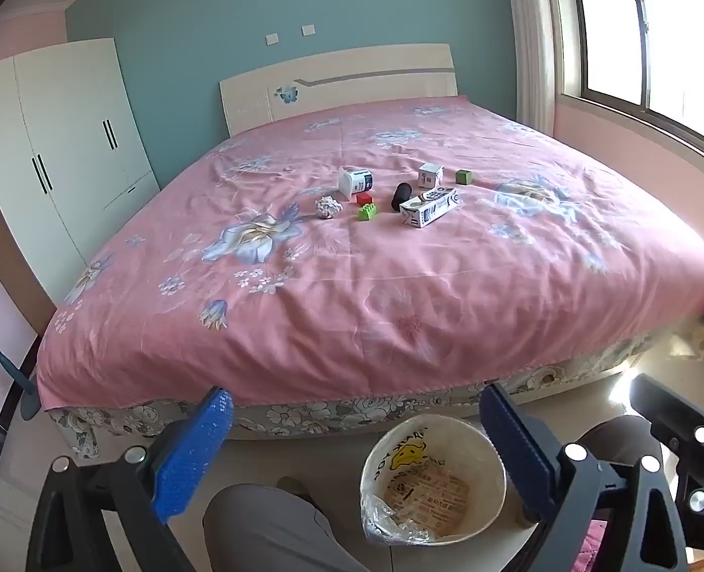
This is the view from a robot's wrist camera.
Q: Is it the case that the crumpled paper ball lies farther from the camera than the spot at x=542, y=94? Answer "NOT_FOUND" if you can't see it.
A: no
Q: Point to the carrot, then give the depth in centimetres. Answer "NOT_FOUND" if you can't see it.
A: NOT_FOUND
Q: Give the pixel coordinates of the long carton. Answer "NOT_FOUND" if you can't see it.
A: x=428, y=208
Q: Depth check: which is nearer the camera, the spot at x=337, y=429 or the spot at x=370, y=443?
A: the spot at x=337, y=429
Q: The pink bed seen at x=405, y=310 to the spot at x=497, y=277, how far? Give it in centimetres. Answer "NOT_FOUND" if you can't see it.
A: around 14.9 centimetres
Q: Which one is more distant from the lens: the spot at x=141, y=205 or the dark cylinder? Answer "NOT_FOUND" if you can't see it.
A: the spot at x=141, y=205
